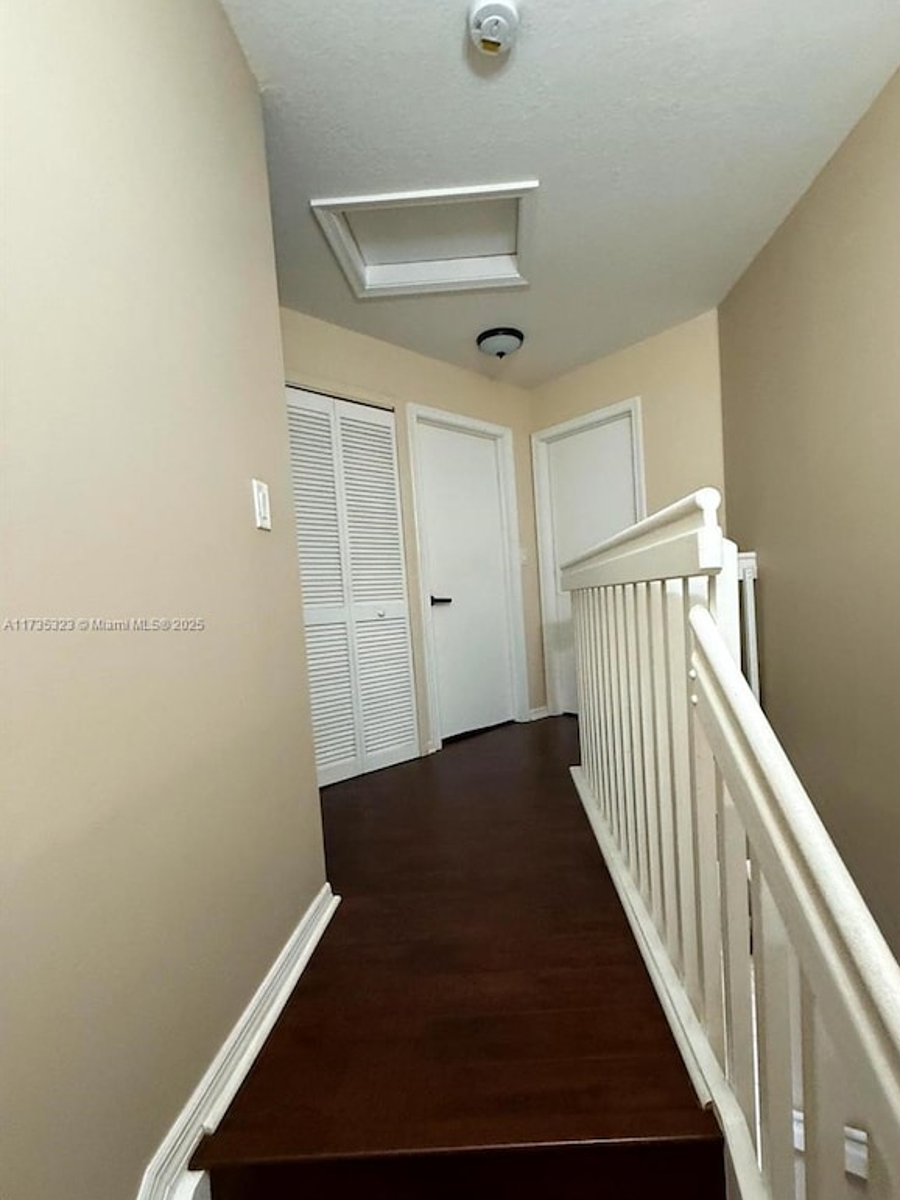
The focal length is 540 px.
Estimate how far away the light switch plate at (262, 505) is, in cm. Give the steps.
Edges: (259, 480), (264, 531)
Actual span ≈ 12.4 cm
Span in pixels = √((264 - 259)² + (531 - 480)²) = 51 px
Depth = focal length · actual span / span in pixels = 540 · 12.4 / 51 = 131.3 cm
